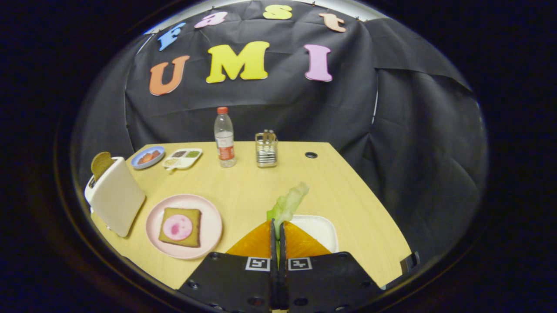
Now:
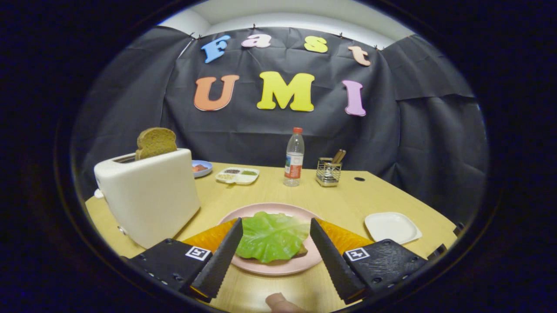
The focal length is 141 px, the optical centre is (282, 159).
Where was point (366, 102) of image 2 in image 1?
[334, 67]
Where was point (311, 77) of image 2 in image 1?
[266, 44]
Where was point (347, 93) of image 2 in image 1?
[309, 57]
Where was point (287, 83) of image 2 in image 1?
[237, 54]
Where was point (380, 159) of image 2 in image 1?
[350, 128]
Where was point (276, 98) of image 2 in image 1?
[226, 70]
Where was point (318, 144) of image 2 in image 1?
[273, 112]
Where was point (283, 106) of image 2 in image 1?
[232, 77]
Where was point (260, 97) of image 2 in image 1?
[209, 72]
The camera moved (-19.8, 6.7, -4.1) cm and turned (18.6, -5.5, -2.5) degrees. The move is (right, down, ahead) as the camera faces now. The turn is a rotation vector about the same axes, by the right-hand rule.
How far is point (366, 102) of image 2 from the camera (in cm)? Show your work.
Match in image 1: (334, 67)
Lens distortion: too large to triangulate
Estimated depth ~ 78.9 cm
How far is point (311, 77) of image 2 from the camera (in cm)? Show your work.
Match in image 1: (266, 44)
Lens distortion: too large to triangulate
Estimated depth ~ 77.4 cm
